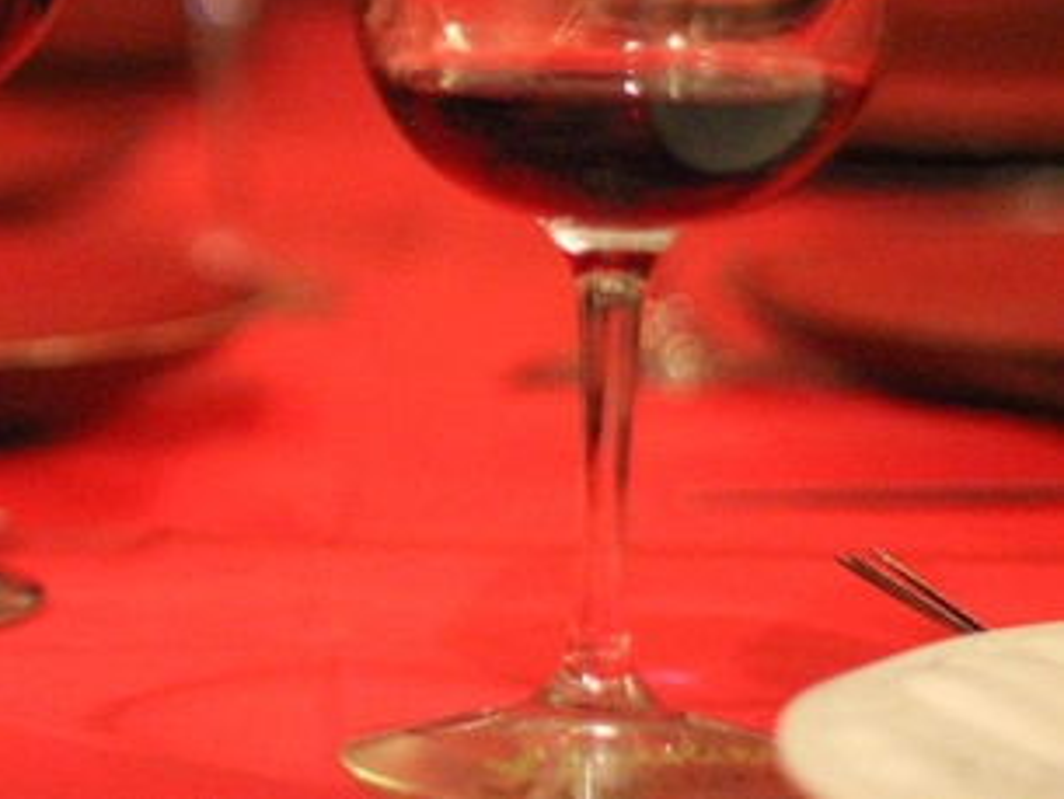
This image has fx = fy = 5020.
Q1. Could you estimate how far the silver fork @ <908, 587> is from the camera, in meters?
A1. 0.924

